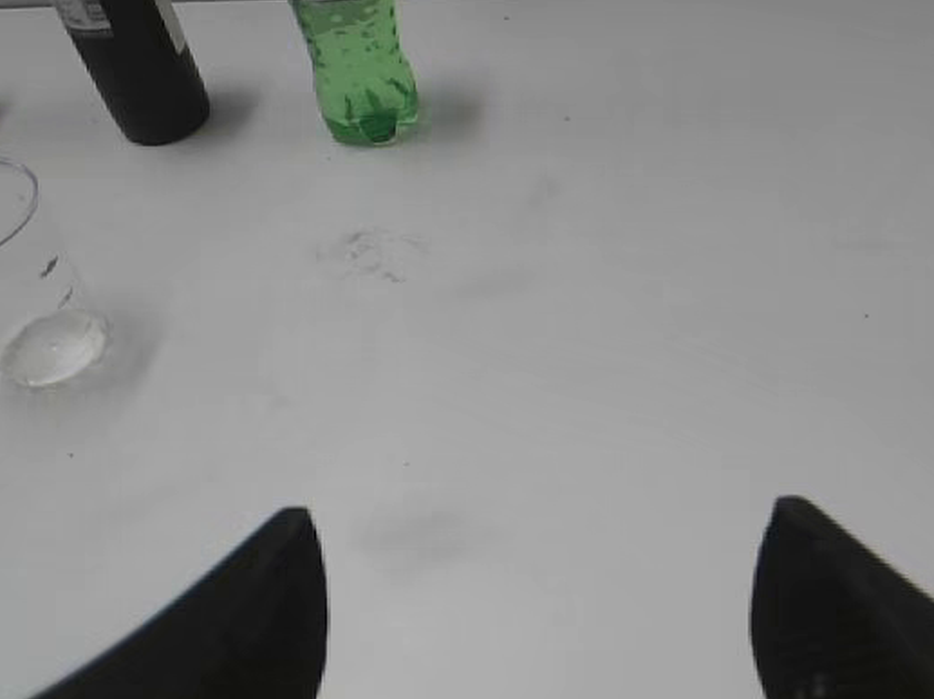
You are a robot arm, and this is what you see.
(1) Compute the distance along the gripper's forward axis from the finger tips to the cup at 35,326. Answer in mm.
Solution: 300 millimetres.
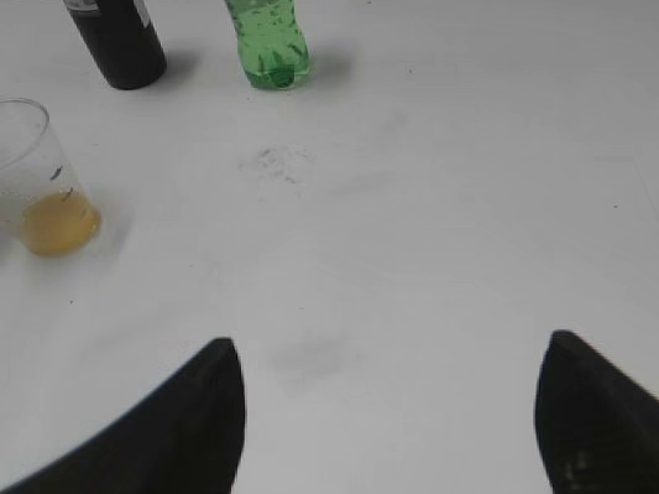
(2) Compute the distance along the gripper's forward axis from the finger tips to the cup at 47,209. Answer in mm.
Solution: 299 millimetres.
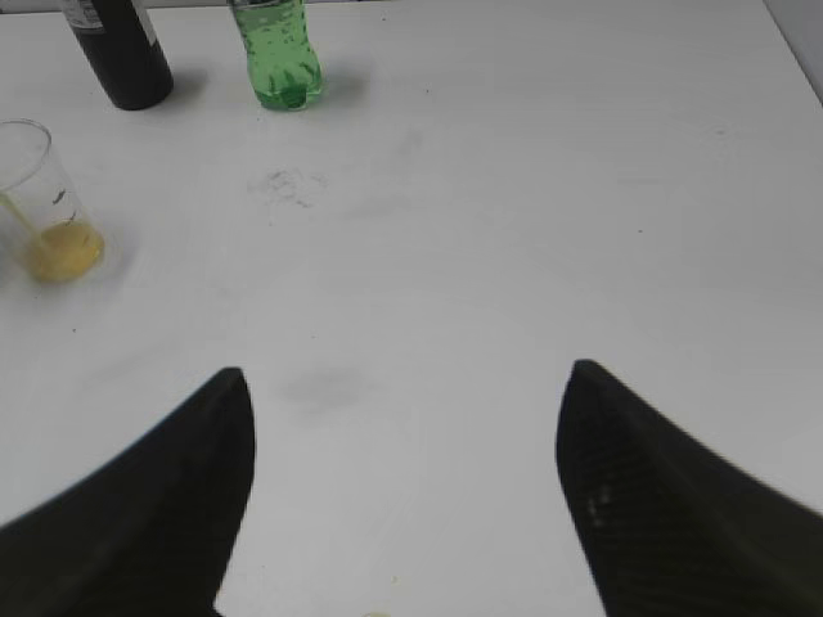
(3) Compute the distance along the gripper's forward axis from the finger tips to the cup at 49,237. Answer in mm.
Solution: 299 millimetres.
